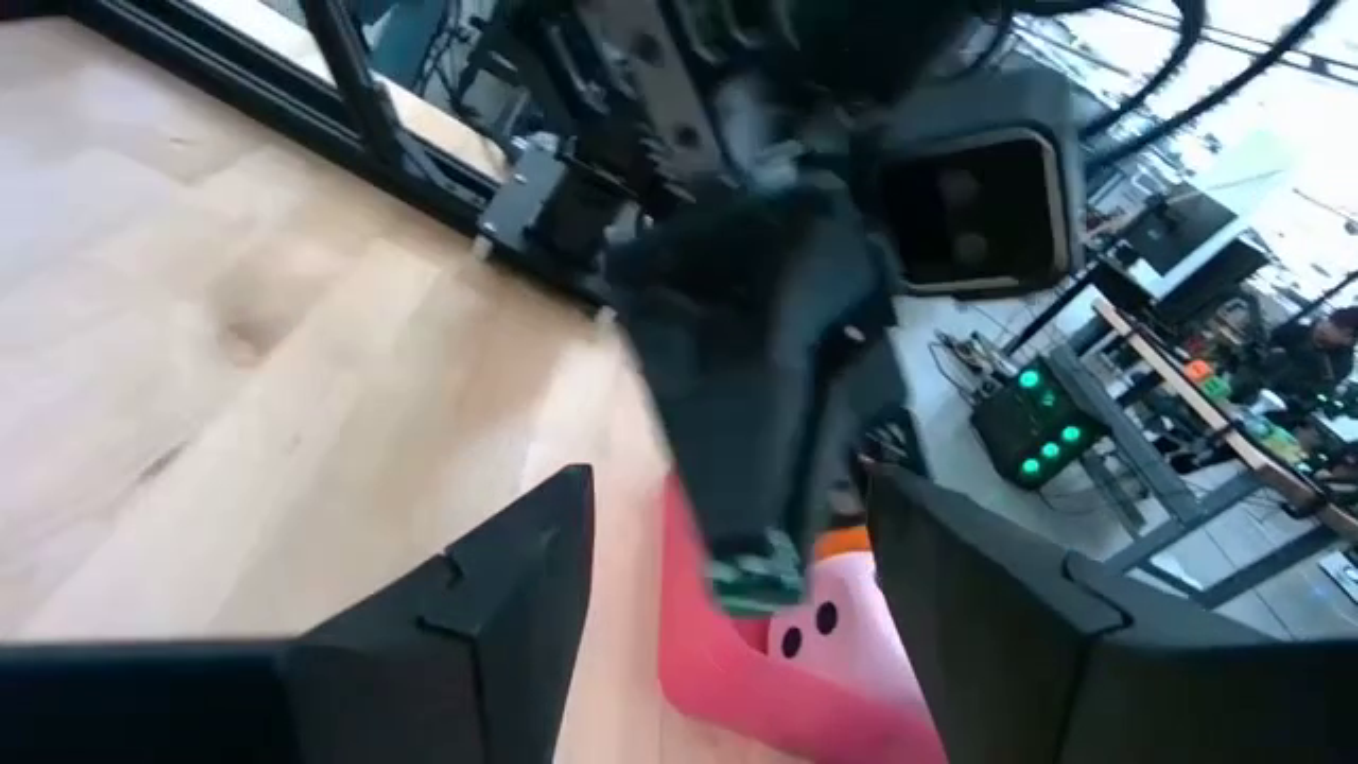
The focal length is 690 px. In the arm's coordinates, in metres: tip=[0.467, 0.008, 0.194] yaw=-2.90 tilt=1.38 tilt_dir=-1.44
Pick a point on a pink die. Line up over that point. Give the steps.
Pink die: at (832, 635)
Spot straight below the gripper: below the picture
Error right in the picture ≈ 0.174 m
Error up in the picture ≈ 0.135 m
Picture right, in the arm's axes = (cos(yaw), sin(yaw)) = (cos(-2.90), sin(-2.90)) = (-0.971, -0.239)
Picture up, in the arm's axes = (-sin(yaw), cos(yaw)) = (0.239, -0.971)
Move = error right × picture right + error up × picture up = 0.174 × (-0.971, -0.239) + 0.135 × (0.239, -0.971) = (-0.137, -0.173) m
Target = tip + move = (0.467, 0.008) + (-0.137, -0.173) = (0.330, -0.165) m
Length of the move = √((-0.137)² + (-0.173)²) = 0.221 m
Lined up before the move (within 0.02 m)? 0.221 ≥ 0.02, so no
